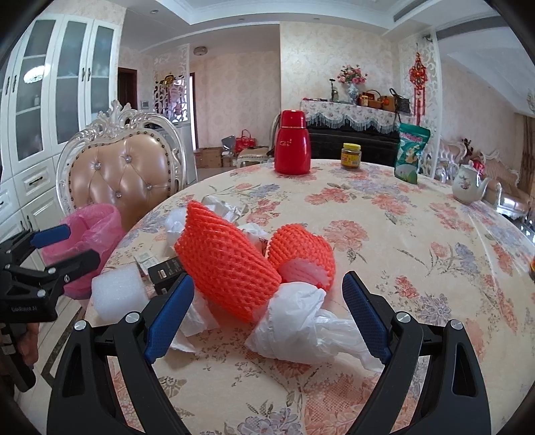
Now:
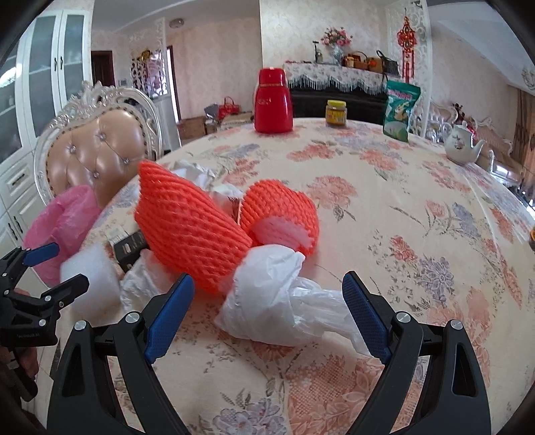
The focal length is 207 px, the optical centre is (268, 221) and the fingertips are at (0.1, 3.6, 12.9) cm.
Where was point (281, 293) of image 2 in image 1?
[308, 320]
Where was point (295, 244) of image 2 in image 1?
[315, 282]
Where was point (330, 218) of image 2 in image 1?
[344, 260]
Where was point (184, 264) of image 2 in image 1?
[225, 293]
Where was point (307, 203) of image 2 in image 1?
[326, 247]
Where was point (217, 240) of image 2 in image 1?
[255, 276]
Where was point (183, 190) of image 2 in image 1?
[229, 232]
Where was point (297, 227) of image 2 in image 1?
[318, 268]
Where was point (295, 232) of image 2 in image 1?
[316, 272]
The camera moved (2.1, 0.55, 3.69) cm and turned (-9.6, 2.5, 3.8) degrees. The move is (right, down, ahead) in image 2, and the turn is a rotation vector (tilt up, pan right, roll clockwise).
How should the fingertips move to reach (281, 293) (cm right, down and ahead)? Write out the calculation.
Match in image 1: (308, 320)
Lens distortion: too large to triangulate
Depth by eye ≈ 12.6 cm
Right of the camera ≈ 0.8 cm
Down from the camera ≈ 4.6 cm
From the fingertips = (right, down, depth) - fingertips = (0.8, 4.6, 12.6) - (0.1, 3.6, 12.9) = (0.7, 1.0, -0.3) cm
Would closing now pinch that exact spot? yes
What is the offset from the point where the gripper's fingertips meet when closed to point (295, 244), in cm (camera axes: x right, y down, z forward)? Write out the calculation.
Match in image 1: (315, 282)
Lens distortion: too large to triangulate
Depth by eye ≈ 21.3 cm
Right of the camera = (x - centre x) · depth / focal length = (295 - 268) · 21.3 / 207 = 2.8 cm
Down from the camera = (y - centre y) · depth / focal length = (244 - 221) · 21.3 / 207 = 2.4 cm
From the fingertips = (right, down, depth) - fingertips = (2.8, 2.4, 21.3) - (0.1, 3.6, 12.9) = (2.7, -1.2, 8.4) cm
Would closing now pinch that exact spot? no
